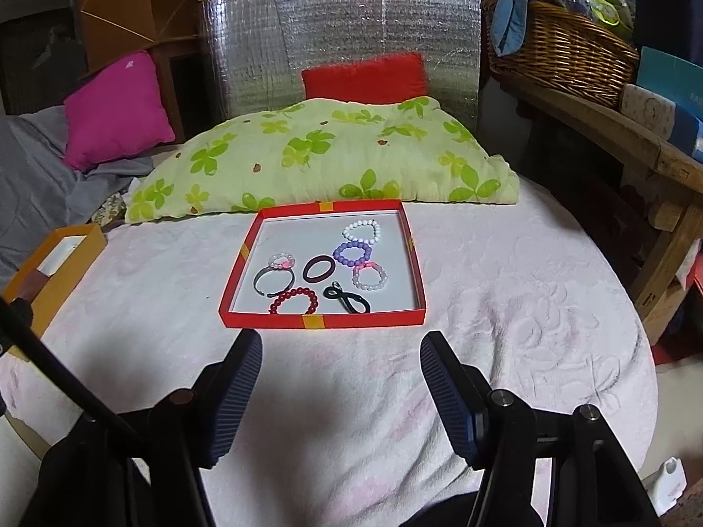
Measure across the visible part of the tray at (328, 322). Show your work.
Actual size ≈ 28.3 cm
Edges: (232, 268), (417, 263)
Apparent size = √((417 − 232)² + (268 − 263)²) = 185 px
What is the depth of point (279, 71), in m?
1.027
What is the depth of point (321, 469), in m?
0.259
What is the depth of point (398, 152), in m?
0.593
